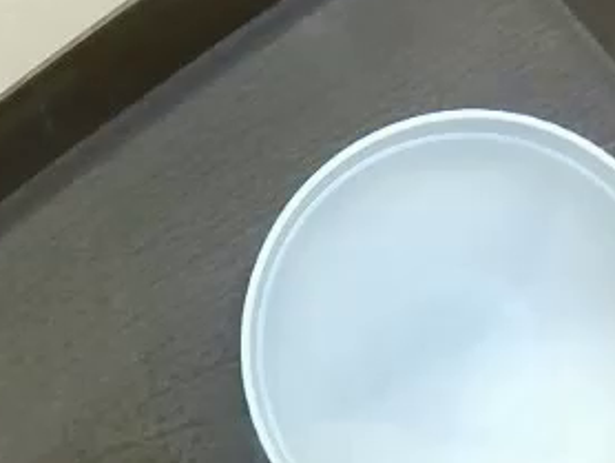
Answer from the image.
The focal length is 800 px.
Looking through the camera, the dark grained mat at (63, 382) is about 24.2 cm away.
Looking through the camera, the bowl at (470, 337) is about 23.3 cm away.
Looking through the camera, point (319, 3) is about 26.7 cm away.
